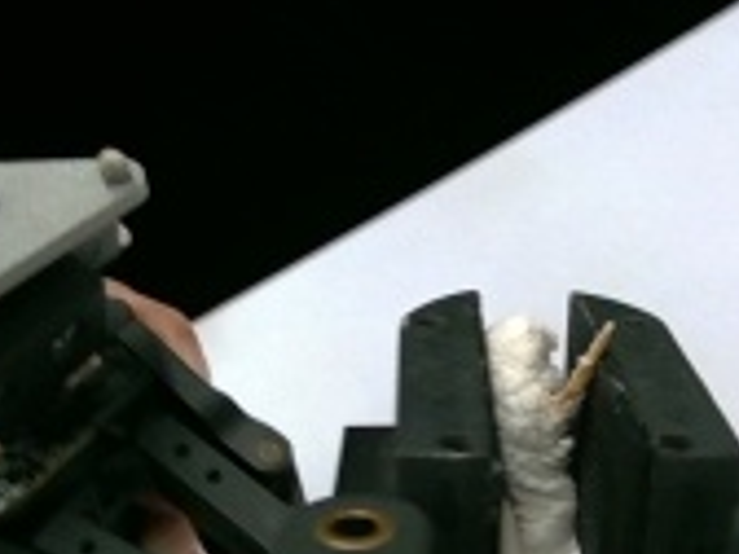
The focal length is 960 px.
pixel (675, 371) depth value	9 centimetres
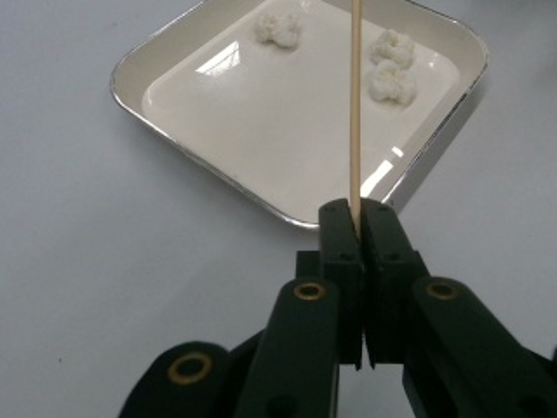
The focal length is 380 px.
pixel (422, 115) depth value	19 centimetres
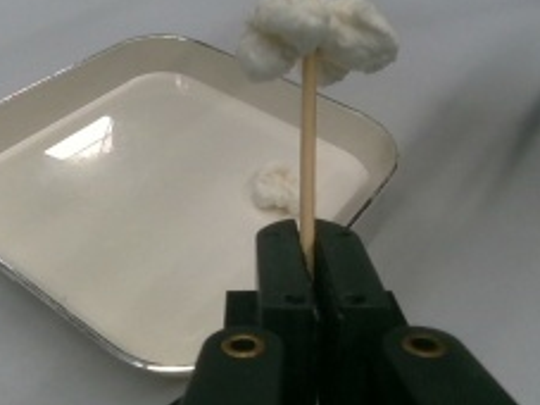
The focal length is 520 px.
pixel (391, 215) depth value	22 centimetres
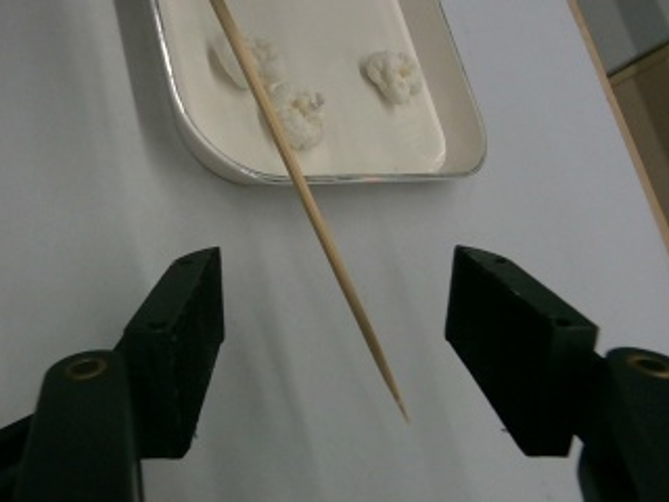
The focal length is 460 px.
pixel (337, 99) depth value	19 centimetres
